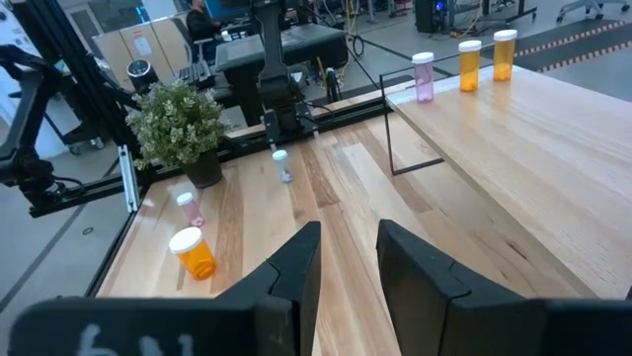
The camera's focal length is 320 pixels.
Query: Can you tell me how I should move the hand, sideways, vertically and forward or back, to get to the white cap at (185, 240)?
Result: Left by 7.8in, down by 6.9in, forward by 11.0in.
